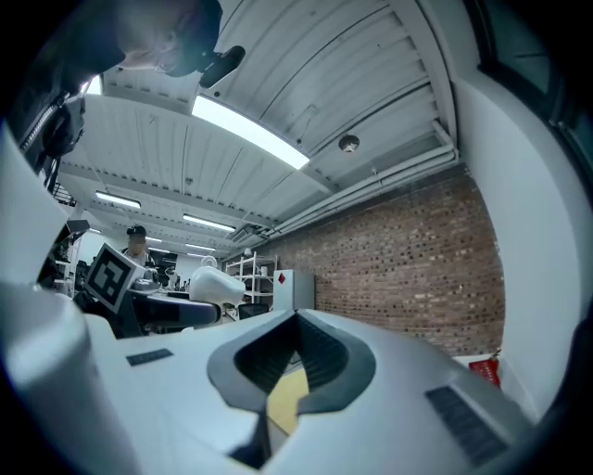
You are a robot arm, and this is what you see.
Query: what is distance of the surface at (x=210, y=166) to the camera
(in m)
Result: Approximately 1.7 m.
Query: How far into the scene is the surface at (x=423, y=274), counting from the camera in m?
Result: Approximately 1.3 m.
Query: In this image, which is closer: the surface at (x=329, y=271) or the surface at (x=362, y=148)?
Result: The surface at (x=362, y=148).
